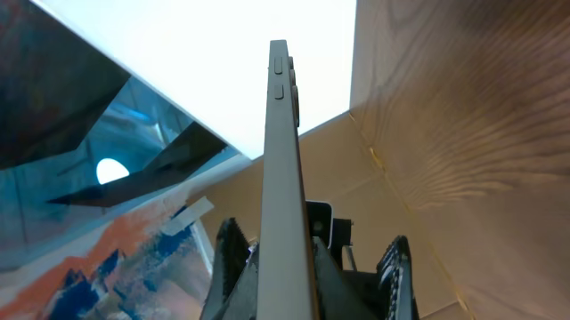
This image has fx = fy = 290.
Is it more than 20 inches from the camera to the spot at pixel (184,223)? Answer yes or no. Yes.
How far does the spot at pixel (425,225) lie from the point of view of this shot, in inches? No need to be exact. Estimated at 29 inches.
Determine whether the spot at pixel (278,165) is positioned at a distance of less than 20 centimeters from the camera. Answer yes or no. Yes.
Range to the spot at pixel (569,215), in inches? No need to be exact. That's 10 inches.
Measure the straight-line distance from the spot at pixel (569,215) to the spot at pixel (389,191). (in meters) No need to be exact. Around 0.58 meters, point to point.
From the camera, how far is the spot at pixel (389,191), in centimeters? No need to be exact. Somewhere near 84 centimeters.
